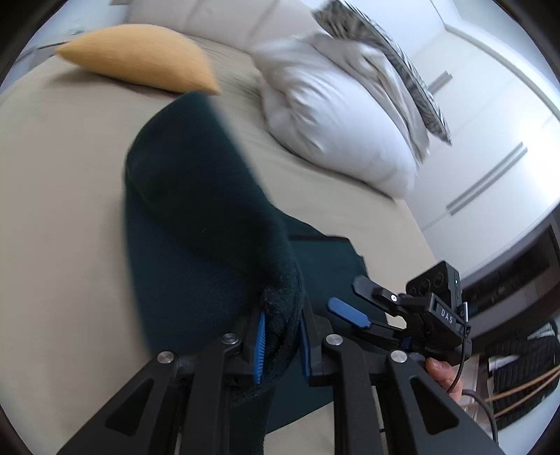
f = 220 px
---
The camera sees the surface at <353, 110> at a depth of 386 millimetres.
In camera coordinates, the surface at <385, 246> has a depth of 496 millimetres.
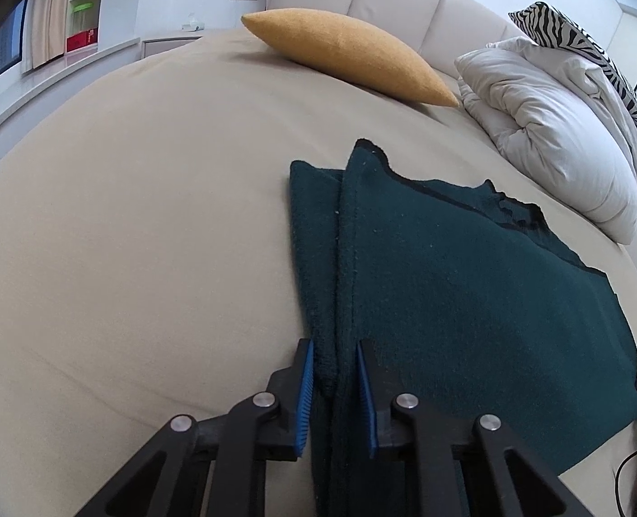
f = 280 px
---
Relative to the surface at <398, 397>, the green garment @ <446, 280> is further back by 80 millimetres.
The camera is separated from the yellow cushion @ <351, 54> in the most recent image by 382 millimetres.
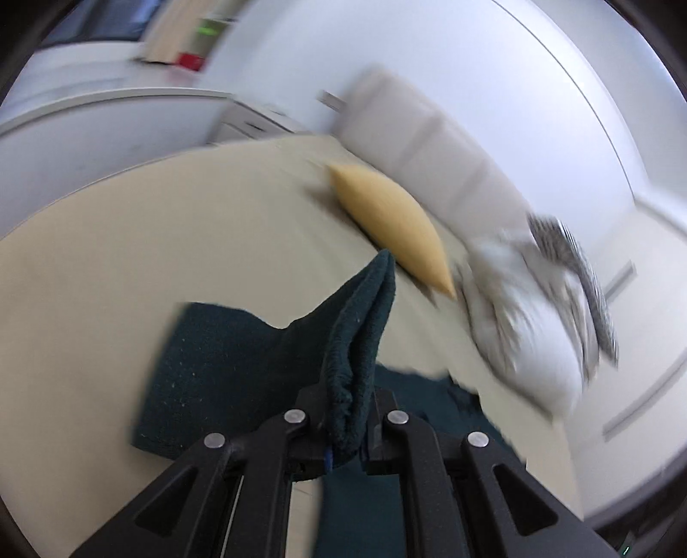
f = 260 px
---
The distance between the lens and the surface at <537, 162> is 1316 millimetres.
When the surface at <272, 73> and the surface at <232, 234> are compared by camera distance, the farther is the surface at <272, 73>.
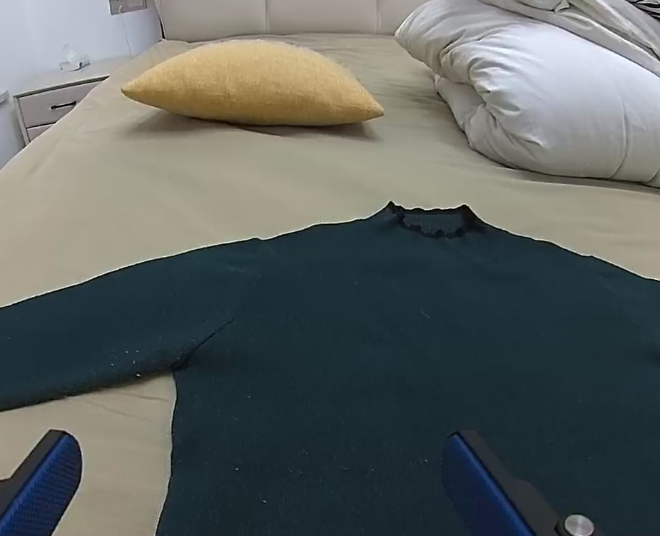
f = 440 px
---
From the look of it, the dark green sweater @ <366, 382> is 293 millimetres from the camera.
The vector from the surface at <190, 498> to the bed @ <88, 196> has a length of 430 millimetres.
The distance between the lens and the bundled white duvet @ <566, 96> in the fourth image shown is 530 millimetres.
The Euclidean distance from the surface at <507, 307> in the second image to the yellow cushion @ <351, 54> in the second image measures 451 millimetres.
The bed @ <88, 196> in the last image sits 500 millimetres from the camera.
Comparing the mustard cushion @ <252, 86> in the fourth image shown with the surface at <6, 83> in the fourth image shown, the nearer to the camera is the mustard cushion @ <252, 86> in the fourth image shown.
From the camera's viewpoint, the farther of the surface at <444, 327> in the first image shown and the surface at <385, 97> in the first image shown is the surface at <385, 97> in the first image shown.
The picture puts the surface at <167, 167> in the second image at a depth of 178 millimetres.
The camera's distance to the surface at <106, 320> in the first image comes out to 126 millimetres.
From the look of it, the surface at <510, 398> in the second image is 117 millimetres from the camera.
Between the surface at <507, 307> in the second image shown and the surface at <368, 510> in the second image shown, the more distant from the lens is the surface at <507, 307> in the second image shown.
